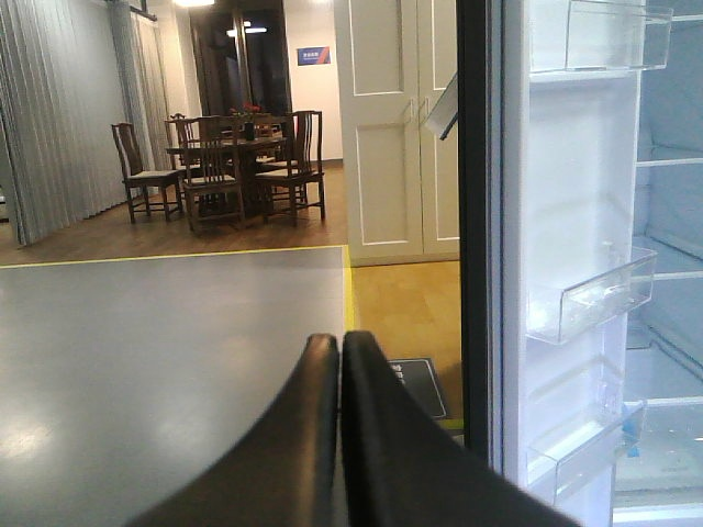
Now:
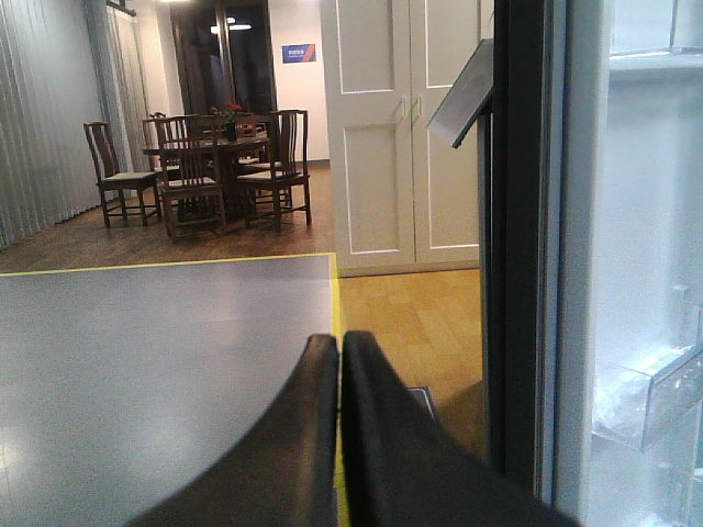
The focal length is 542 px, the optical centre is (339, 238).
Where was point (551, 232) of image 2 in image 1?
[497, 195]
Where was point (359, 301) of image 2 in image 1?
[370, 287]
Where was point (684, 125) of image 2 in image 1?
[605, 121]
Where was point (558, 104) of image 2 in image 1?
[499, 107]
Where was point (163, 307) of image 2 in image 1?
[189, 293]
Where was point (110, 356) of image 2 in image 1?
[144, 333]
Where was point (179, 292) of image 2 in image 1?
[203, 280]
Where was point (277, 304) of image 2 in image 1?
[294, 290]
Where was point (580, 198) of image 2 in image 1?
[515, 171]
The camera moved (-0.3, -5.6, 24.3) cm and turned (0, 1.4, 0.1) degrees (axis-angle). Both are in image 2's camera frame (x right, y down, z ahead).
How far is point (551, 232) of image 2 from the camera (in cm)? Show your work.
In image 1: (497, 195)
Lens distortion: small
Without the rotation = (497, 195) rotated by (0, -1.4, -0.1) degrees = (483, 195)
Parallax in x = 483 − 551 = -68 px
Pixels from centre = 483 − 339 = 144 px
Depth = (focal length × move right − pixels from centre × move ahead) / parallax = (542 × (-0.3) − 144 × 24.3) / (-68) = (-162.6 − 3499.2) / (-68) = -3661.8 / (-68) = 53.9 cm
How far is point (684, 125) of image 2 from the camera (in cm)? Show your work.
In image 1: (605, 121)
Lens distortion: small
Without the rotation = (605, 121) rotated by (0, -1.4, -0.1) degrees = (589, 122)
Parallax in x = 589 − 684 = -95 px
Pixels from centre = 589 − 339 = 250 px
Depth = (focal length × move right − pixels from centre × move ahead) / parallax = (542 × (-0.3) − 250 × 24.3) / (-95) = (-162.6 − 6075) / (-95) = -6237.6 / (-95) = 65.7 cm
